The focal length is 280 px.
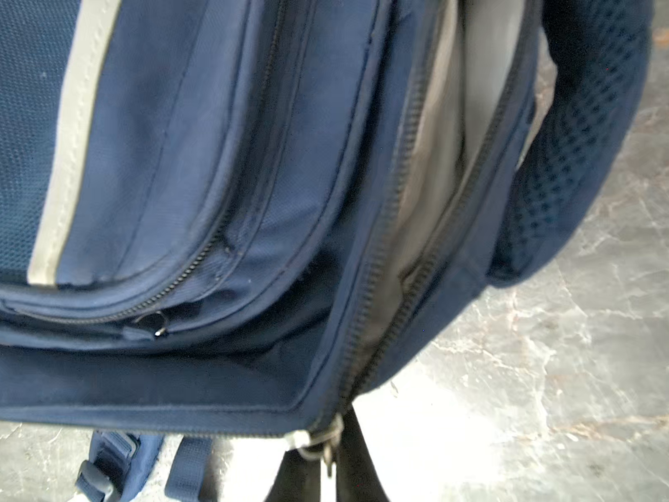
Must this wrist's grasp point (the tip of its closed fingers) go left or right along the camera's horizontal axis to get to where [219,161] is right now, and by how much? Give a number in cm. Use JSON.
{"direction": "left", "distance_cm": 3.1}

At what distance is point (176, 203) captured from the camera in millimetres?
84

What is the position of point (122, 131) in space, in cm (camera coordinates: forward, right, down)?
(8.3, -6.4, -3.4)

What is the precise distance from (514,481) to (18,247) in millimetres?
240

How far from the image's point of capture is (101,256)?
84 millimetres

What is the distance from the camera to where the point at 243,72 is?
80mm

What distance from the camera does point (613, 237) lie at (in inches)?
5.63

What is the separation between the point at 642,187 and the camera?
0.459ft

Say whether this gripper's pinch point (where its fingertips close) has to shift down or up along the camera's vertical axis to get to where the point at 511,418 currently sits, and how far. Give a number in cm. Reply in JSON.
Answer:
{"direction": "down", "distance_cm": 3.5}

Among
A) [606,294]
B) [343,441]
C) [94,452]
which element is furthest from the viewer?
[94,452]

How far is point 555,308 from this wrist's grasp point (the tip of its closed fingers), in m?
0.133

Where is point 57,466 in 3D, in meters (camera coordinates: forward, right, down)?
(0.242, -0.243, 0.177)

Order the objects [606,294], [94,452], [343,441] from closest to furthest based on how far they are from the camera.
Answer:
[343,441] < [606,294] < [94,452]

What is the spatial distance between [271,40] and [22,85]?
82 millimetres

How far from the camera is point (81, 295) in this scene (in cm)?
8.4

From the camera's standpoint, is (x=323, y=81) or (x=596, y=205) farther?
(x=596, y=205)

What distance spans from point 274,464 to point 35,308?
0.168m

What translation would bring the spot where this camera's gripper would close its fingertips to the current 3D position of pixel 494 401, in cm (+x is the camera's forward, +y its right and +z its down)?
(6.3, 9.1, 2.8)

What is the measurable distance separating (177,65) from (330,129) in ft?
0.164

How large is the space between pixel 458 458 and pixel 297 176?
174mm

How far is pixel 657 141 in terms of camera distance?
0.138 m

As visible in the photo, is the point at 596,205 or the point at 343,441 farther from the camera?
the point at 596,205

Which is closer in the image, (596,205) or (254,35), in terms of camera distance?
(254,35)

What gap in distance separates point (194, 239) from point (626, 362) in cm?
20.4

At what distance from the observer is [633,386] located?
0.466 feet

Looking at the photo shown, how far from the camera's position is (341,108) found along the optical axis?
84mm

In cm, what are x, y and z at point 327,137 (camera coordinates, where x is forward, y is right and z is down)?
(8.5, -0.2, -3.2)
